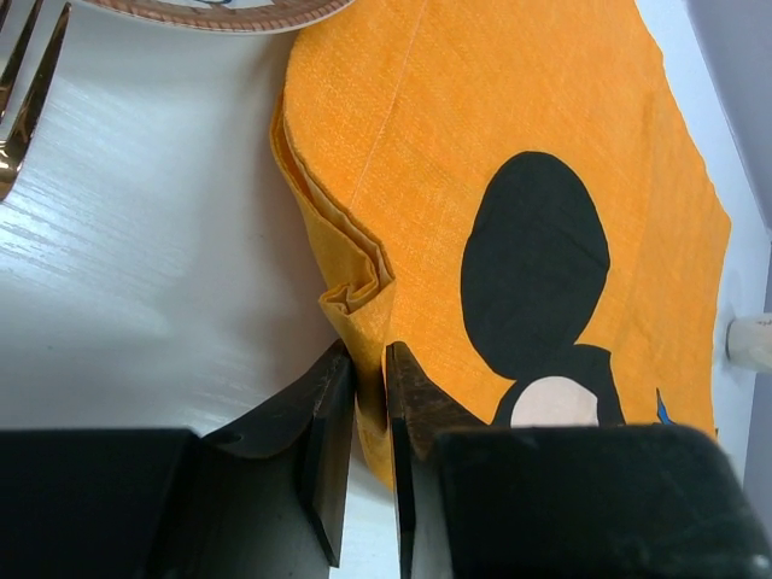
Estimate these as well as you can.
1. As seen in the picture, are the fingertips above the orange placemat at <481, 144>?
No.
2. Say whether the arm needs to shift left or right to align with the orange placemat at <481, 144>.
Easy: right.
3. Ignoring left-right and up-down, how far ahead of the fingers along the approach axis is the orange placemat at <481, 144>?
0.145 m along the approach axis.
